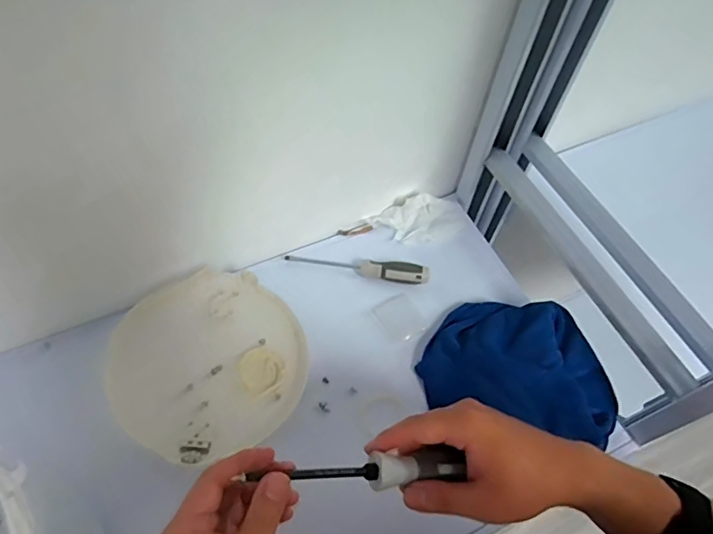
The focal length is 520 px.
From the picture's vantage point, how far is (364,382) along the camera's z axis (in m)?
0.612

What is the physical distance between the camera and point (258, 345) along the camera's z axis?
59.3cm

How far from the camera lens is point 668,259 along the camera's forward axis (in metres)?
1.103

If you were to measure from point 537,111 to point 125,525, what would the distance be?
64.9 cm

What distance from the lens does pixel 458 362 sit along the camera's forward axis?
0.600m

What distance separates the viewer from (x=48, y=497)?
489mm

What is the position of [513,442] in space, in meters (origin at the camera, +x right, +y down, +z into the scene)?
(0.112, 0.126, 0.371)

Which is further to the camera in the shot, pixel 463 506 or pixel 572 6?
pixel 572 6

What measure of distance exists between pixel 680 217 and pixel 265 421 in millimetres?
913

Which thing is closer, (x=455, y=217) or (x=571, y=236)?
(x=571, y=236)

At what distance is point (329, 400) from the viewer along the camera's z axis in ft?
1.955

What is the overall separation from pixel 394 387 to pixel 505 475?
0.253 meters

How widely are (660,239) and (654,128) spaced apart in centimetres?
26.7

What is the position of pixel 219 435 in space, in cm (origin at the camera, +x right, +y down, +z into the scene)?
(-14.0, 17.3, 53.2)

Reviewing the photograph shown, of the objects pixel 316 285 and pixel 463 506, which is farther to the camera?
pixel 316 285

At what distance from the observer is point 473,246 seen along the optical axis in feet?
2.373

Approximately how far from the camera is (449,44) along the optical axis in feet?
2.123

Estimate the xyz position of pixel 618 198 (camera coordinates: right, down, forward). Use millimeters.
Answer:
(562, -147, 1115)

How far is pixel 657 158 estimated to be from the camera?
0.983 m

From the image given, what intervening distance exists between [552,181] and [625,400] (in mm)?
354

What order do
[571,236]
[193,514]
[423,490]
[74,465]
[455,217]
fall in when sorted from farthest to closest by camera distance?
[455,217] > [571,236] > [74,465] > [423,490] > [193,514]

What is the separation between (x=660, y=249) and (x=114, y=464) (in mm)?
1089

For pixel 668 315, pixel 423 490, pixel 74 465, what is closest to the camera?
pixel 423 490
